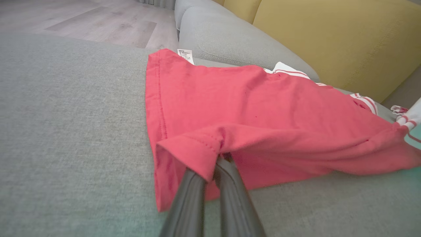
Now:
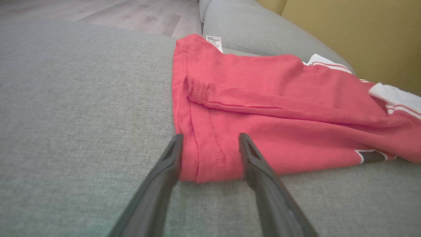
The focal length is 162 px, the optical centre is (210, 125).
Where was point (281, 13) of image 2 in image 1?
[252, 22]
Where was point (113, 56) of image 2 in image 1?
[87, 71]
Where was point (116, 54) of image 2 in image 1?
[90, 69]
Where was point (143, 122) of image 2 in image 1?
[118, 133]
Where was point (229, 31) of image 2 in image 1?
[202, 40]
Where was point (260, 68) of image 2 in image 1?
[227, 78]
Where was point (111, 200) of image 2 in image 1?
[92, 203]
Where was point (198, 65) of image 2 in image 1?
[170, 78]
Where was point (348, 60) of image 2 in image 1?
[312, 65]
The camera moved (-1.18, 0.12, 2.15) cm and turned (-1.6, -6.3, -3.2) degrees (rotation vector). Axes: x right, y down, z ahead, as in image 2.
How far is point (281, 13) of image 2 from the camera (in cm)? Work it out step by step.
Same point in image 1: (252, 22)
Lens distortion: small
With the camera's turn undone = (252, 22) rotated by (1.6, 6.3, 3.2) degrees = (279, 15)
Disparity in x = 279 - 281 = -2 px, too small to triangulate
Depth: about 132.1 cm
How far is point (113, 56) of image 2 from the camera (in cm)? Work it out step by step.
Same point in image 1: (87, 71)
Lens distortion: small
With the camera's turn undone = (87, 71) rotated by (1.6, 6.3, 3.2) degrees = (115, 64)
Disparity in y = 64 - 56 = 8 px, too small to triangulate
Depth: about 18.8 cm
